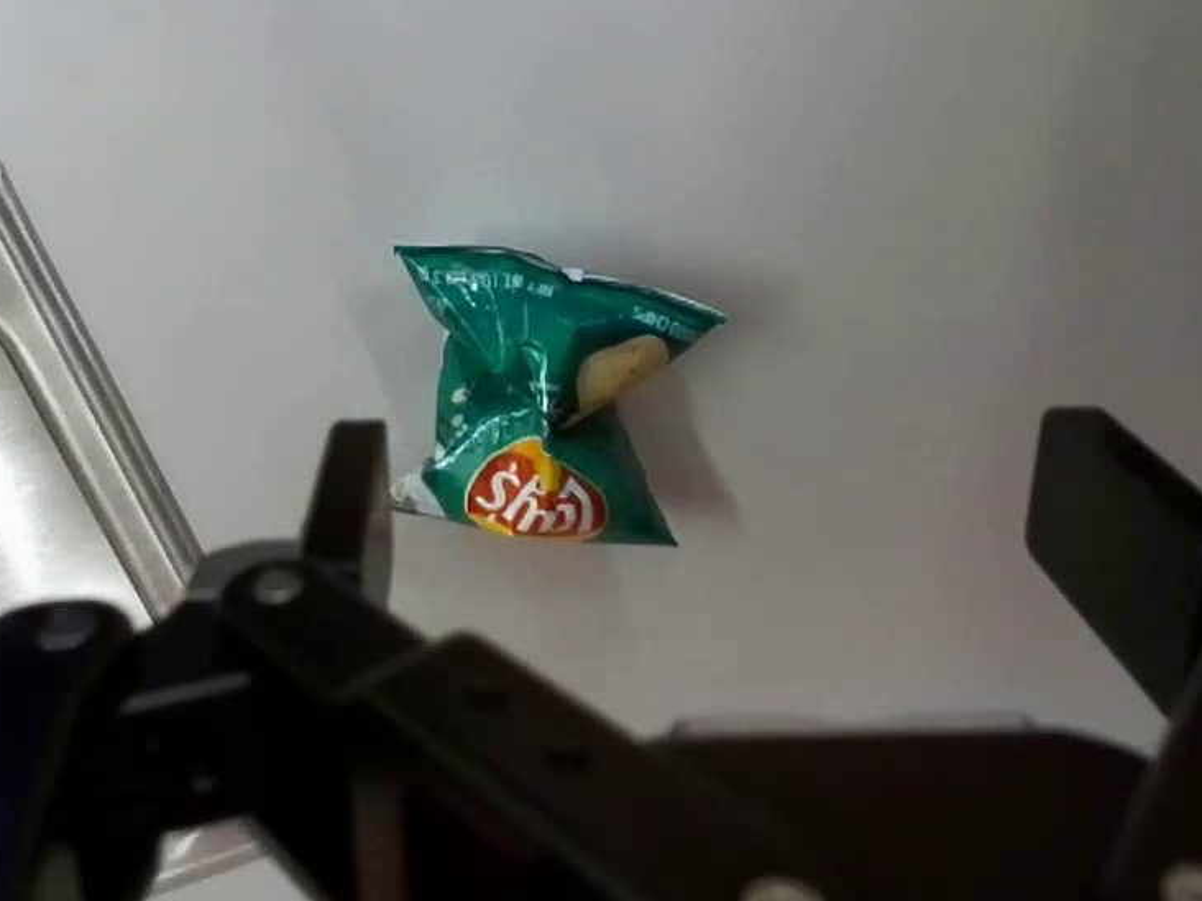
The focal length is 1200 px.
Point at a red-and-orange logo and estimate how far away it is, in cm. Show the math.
Position in the image: (529, 496)
Endpoints: (484, 463), (577, 539)
Span in the image = sqrt((577 - 484)^2 + (539 - 463)^2) = 120 px
Physical span ≈ 4.7 cm
Distance from the camera = focal length * physical span / span in the image = 1200 * 4.7 / 120 = 47.0 cm
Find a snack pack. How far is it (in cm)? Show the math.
Position in the image: (559, 332)
Endpoints: (504, 534), (563, 270)
Span in the image = sqrt((563 - 504)^2 + (534 - 270)^2) = 271 px
Physical span ≈ 10.8 cm
Distance from the camera = focal length * physical span / span in the image = 1200 * 10.8 / 271 = 47.8 cm
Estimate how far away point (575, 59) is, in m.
0.478
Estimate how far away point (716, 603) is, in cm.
57.2
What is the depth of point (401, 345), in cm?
51.2
